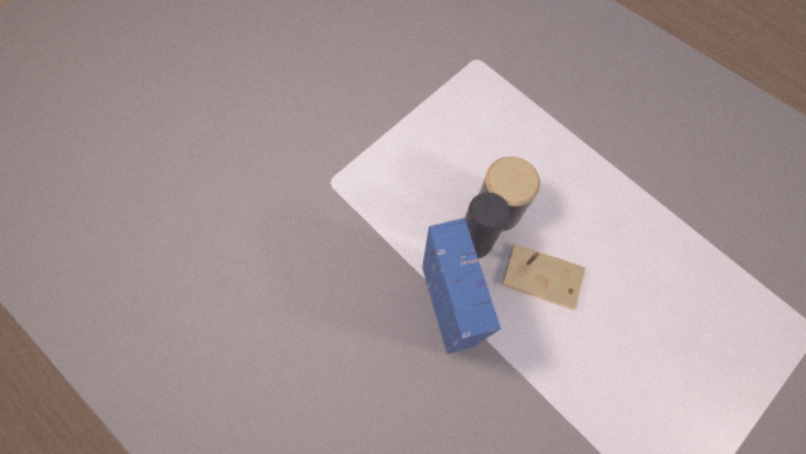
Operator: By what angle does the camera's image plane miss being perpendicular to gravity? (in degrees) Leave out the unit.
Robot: 20
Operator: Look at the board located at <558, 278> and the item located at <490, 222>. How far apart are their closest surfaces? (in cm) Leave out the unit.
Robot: 3.0
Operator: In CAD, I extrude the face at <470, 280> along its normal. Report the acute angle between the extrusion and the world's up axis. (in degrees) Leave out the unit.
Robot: 0
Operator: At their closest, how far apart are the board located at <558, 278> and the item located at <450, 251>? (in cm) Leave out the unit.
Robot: 6.3
